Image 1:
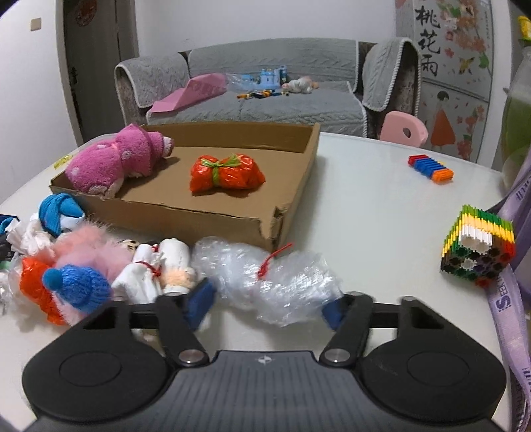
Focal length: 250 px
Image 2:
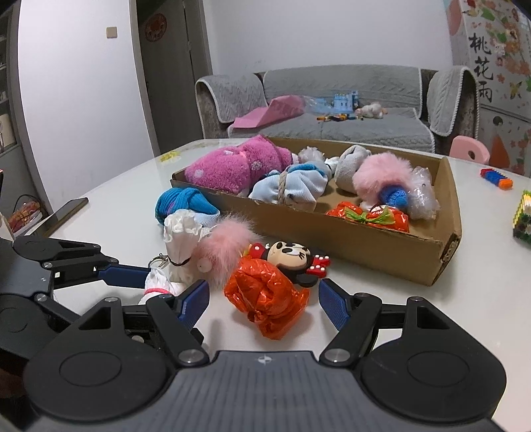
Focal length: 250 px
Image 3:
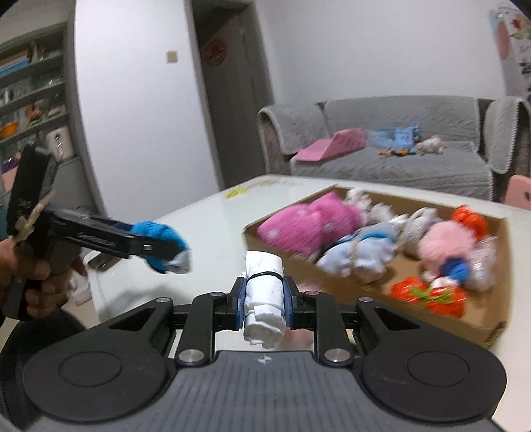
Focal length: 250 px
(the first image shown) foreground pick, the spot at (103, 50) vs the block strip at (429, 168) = the block strip at (429, 168)
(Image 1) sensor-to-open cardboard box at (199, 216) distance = 14 centimeters
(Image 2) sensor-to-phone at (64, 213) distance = 39 centimeters
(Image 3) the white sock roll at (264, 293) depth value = 11 centimeters
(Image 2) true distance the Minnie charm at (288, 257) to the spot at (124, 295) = 16 centimeters
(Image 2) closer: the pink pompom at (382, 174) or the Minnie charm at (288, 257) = the Minnie charm
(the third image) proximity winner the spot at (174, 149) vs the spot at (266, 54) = the spot at (174, 149)
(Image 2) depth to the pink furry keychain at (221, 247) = 19 centimeters
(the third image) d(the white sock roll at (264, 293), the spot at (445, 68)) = 187 centimeters
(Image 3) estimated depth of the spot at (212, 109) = 236 centimeters
